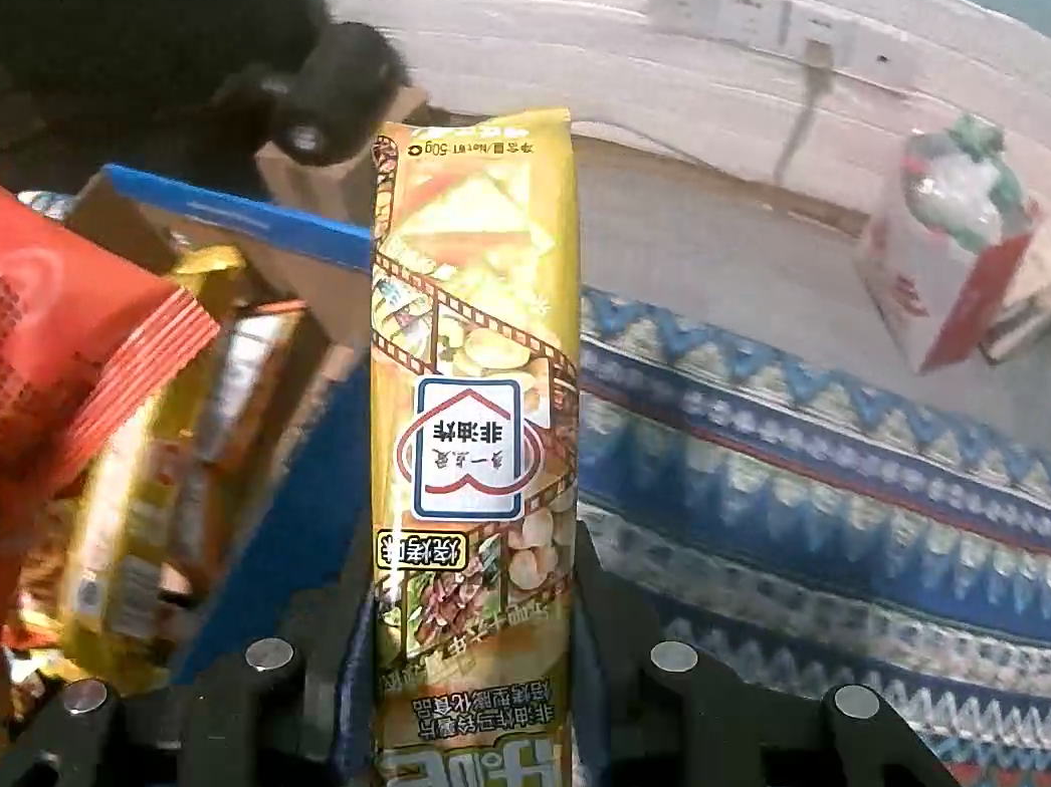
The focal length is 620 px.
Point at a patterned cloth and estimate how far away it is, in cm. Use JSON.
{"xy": [813, 526], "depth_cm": 26.6}
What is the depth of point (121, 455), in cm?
23.6
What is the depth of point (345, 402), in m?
0.21
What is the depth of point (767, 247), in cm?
78.7
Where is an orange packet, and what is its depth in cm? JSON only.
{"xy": [15, 345], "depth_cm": 11.5}
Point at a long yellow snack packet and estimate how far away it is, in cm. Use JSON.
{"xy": [473, 299], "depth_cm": 10.8}
